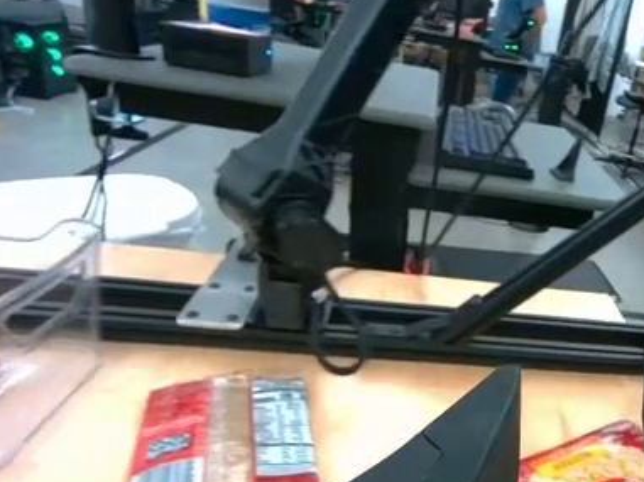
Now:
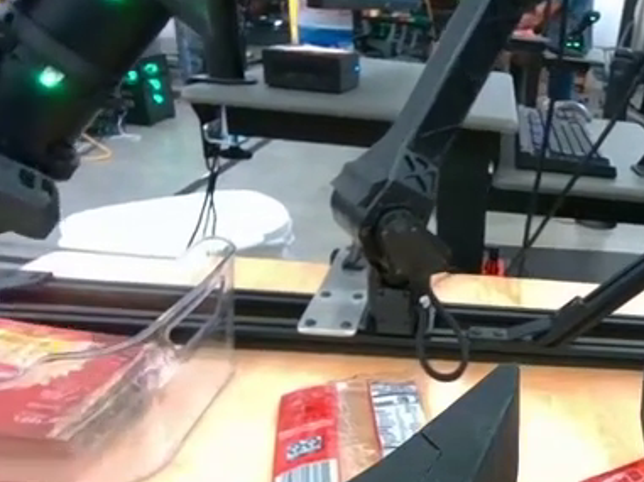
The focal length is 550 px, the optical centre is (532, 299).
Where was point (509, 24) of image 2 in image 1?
[412, 18]
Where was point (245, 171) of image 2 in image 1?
[158, 156]
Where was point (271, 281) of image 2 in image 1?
[154, 270]
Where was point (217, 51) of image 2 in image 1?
[107, 22]
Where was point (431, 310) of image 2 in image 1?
[328, 305]
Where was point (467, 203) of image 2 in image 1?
[381, 198]
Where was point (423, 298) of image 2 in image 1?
[317, 292]
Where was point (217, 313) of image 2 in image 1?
[75, 301]
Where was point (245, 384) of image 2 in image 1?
[111, 379]
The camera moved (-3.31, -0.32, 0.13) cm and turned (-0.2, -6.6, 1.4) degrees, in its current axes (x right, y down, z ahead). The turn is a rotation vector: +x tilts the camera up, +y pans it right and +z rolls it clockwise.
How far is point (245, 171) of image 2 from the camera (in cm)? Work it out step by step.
Same point in image 1: (158, 156)
Lens distortion: small
Corrected for the turn = (158, 156) rotated by (0.2, 6.6, -1.4) degrees = (241, 171)
Disparity in x = 241 - 245 = -4 px, too small to triangulate
Estimated depth ≈ 333.8 cm
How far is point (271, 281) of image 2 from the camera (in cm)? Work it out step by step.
Same point in image 1: (154, 270)
Lens distortion: small
Corrected for the turn = (154, 270) rotated by (0.2, 6.6, -1.4) degrees = (240, 278)
Disparity in x = 240 - 271 = -31 px
Pixels from centre = 240 - 532 = -292 px
Depth = (focal length * move right - pixels from centre * move ahead) / disparity = (550 * (-3.31) - (-292) * 0.13) / (-31) = (-1820.5 - (-37.96)) / (-31) = -1782.54 / (-31) = 57.5 cm
